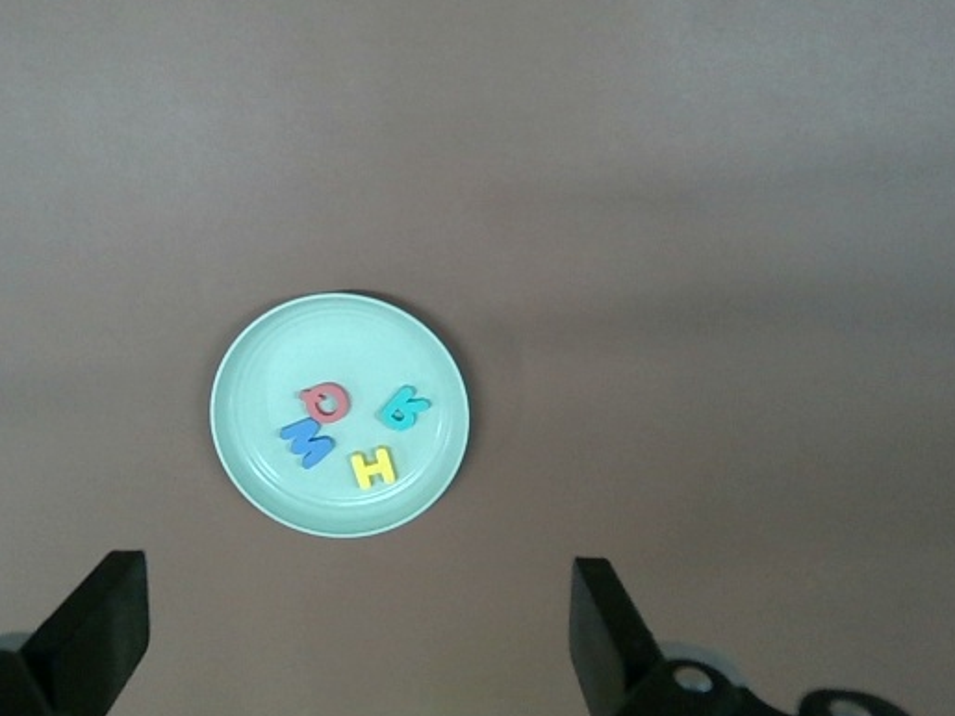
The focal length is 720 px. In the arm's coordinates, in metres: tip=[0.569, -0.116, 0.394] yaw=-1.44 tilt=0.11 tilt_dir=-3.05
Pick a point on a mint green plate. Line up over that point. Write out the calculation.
Mint green plate: at (356, 342)
Where the gripper would land: (394, 305)
Error right in the image ≈ -0.030 m
Error up in the image ≈ -0.031 m
Image right, in the arm's axes = (cos(yaw), sin(yaw)) = (cos(-1.44), sin(-1.44)) = (0.130, -0.991)
Image up, in the arm's axes = (-sin(yaw), cos(yaw)) = (0.991, 0.130)
Move = error right * image right + error up * image up = -0.030 * (0.130, -0.991) + (-0.031) * (0.991, 0.130) = (-0.035, 0.026) m
New position = tip + move = (0.569, -0.116) + (-0.035, 0.026) = (0.534, -0.090) m
Length of the move = sqrt((-0.035)^2 + 0.026^2) = 0.044 m
Lined up already (within 0.02 m)? 0.044 >= 0.02, so no
